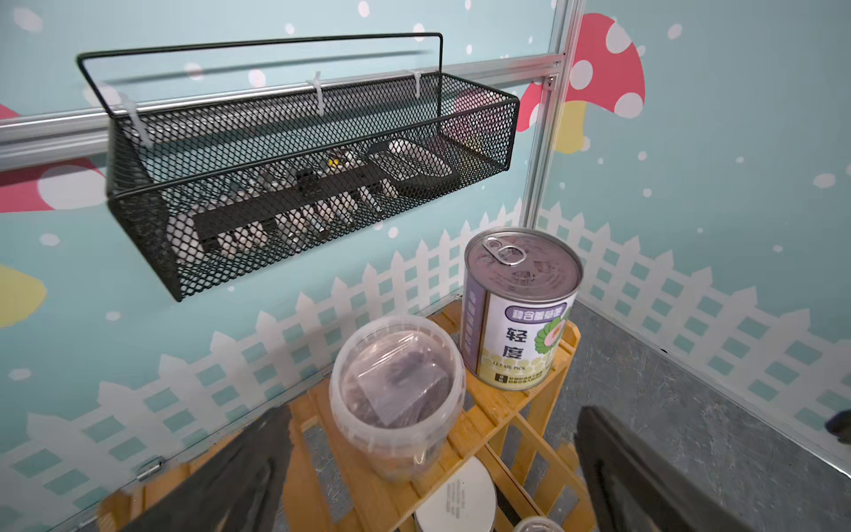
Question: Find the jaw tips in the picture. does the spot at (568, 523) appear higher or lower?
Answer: Lower.

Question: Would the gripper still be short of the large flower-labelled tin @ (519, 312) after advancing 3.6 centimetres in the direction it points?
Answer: Yes.

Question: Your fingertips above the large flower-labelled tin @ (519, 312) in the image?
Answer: No.

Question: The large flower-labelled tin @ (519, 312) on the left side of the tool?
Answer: No.

